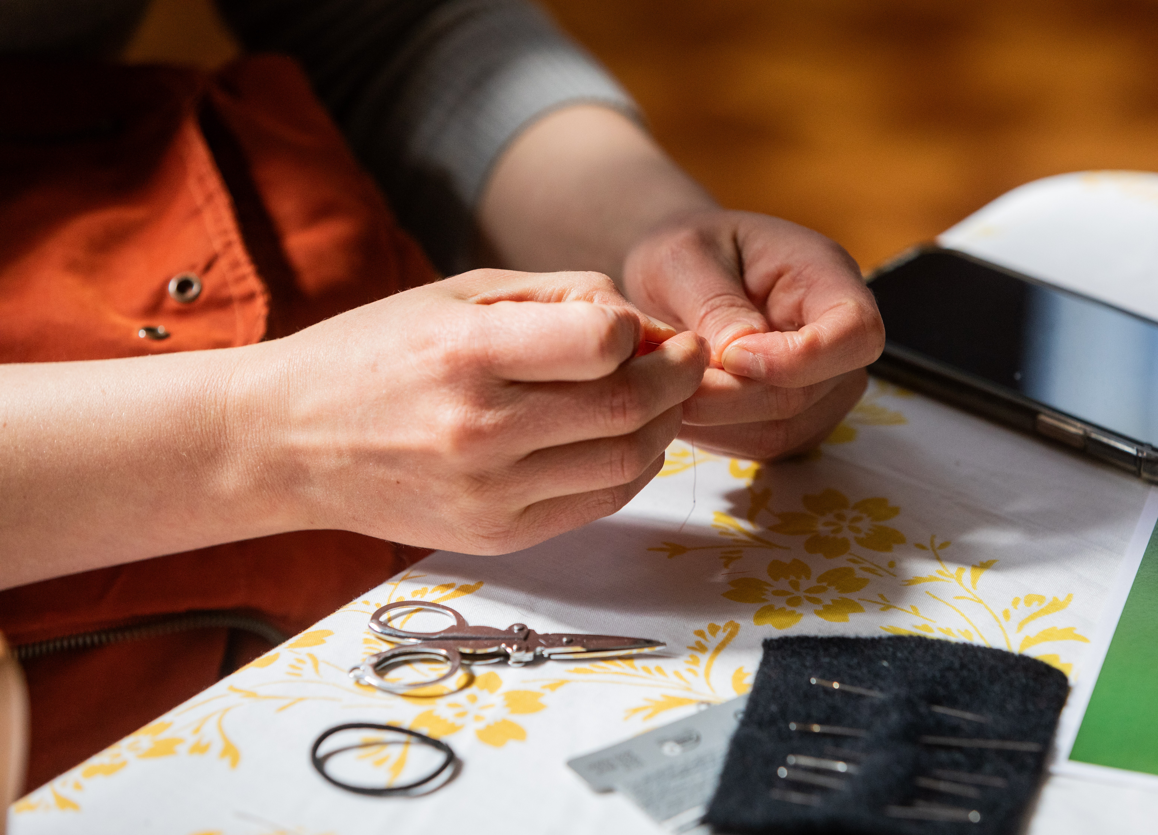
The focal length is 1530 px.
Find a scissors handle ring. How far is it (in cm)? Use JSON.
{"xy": [401, 656], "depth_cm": 45.1}
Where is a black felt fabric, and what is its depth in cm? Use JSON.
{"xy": [887, 733], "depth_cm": 41.6}
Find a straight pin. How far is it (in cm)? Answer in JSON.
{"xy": [980, 744], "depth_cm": 41.9}
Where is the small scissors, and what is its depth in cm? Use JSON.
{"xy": [477, 646], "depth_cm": 45.1}
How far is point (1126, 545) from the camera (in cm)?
51.4
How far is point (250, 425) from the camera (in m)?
0.481
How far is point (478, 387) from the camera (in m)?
0.448
